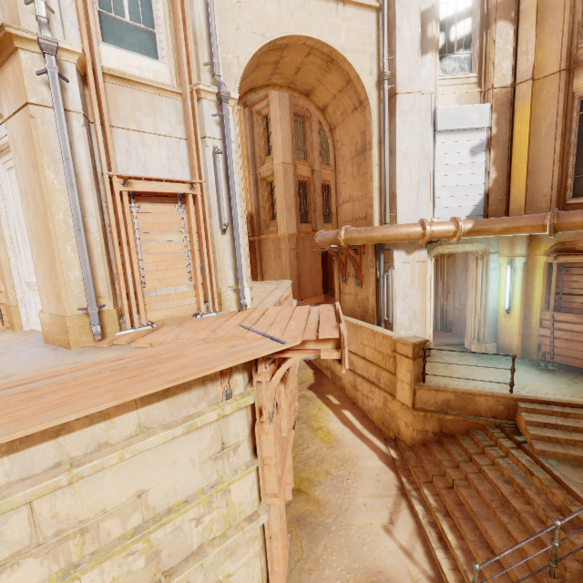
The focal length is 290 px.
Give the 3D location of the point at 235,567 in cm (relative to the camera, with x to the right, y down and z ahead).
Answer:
(-95, 467, 493)

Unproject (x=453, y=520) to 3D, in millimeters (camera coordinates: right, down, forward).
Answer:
(3322, 4706, 5988)

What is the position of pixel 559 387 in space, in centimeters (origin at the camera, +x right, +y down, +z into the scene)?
(663, 238, 721)

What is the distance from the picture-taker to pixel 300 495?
714 centimetres

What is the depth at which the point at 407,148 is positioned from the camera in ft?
27.8

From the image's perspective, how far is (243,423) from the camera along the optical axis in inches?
192

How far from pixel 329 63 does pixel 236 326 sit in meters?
8.36

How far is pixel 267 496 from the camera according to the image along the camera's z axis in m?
5.20

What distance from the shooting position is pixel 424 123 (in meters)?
8.46

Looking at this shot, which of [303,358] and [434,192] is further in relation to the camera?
[434,192]

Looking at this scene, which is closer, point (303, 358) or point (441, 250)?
point (303, 358)

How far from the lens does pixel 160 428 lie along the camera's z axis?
13.1 feet

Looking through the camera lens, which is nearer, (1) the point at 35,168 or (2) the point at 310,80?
(1) the point at 35,168

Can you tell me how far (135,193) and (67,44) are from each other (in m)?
2.22

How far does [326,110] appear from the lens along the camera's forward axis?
409 inches

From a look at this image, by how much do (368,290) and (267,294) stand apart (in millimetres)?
3426

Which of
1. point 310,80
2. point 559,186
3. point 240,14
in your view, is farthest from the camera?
point 310,80

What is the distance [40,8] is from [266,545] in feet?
30.6

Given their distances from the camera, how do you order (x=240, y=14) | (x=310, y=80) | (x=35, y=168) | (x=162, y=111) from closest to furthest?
(x=35, y=168)
(x=162, y=111)
(x=240, y=14)
(x=310, y=80)

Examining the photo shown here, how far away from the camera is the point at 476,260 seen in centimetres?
931

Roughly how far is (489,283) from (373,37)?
317 inches

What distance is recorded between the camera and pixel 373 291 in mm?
9414

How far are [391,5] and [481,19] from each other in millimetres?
2623
